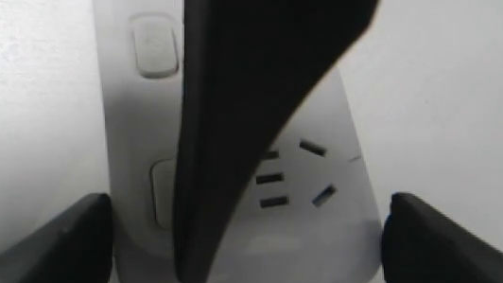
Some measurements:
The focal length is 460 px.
[request] With the camera looking straight north, which compass direction, west or east, leads from the end switch at column 161, row 195 toward the power strip at column 324, row 239?
a: west
b: east
[reply] b
[request] After a horizontal flip of the picture, which one should I tell a viewer is the leftmost, the end switch at column 161, row 195 or the power strip at column 324, row 239?
a: the power strip
b: the end switch
[reply] a
